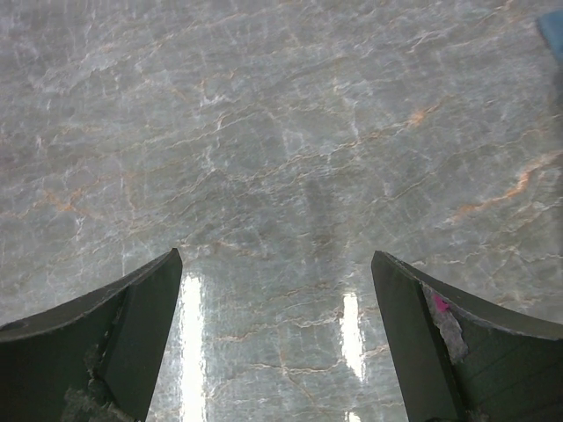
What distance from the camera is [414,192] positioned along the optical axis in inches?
12.70

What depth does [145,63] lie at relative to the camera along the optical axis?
36.7 cm

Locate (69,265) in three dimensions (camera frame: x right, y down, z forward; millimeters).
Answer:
(-207, 53, 335)

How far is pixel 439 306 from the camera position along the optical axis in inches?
3.47

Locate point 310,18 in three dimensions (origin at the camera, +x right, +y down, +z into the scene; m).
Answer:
(0.032, -0.204, 0.361)

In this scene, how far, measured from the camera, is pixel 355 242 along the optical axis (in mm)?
319

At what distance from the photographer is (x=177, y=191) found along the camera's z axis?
340mm

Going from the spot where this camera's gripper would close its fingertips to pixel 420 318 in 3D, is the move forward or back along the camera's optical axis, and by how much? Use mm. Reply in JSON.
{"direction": "back", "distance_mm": 49}

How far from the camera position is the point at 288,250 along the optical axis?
322 millimetres

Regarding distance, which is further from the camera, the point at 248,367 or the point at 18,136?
the point at 18,136

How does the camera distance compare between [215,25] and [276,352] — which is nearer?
[276,352]

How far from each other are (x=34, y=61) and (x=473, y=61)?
1.534ft

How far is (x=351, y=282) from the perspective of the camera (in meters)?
0.313

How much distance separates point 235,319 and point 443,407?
0.812 ft

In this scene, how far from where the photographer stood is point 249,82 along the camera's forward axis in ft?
1.162

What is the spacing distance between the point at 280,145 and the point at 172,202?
0.393 feet

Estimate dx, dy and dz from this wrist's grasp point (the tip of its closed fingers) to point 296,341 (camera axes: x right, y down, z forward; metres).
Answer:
(0.017, 0.096, 0.159)

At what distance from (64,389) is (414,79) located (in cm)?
36.7

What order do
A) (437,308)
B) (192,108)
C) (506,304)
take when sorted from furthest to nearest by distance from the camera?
(192,108), (506,304), (437,308)

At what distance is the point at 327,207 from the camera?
1.070 ft

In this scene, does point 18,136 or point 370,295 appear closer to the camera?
point 370,295

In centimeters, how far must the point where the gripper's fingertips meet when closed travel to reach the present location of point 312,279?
17.5

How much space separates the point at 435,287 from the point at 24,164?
16.22 inches

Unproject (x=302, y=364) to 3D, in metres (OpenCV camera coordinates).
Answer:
(0.020, 0.136, 0.304)

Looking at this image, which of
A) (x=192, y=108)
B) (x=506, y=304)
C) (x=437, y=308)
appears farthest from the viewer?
(x=192, y=108)

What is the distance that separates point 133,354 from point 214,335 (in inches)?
8.80

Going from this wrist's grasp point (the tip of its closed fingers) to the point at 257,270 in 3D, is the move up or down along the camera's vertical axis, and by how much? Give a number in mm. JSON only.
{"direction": "down", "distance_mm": 34}
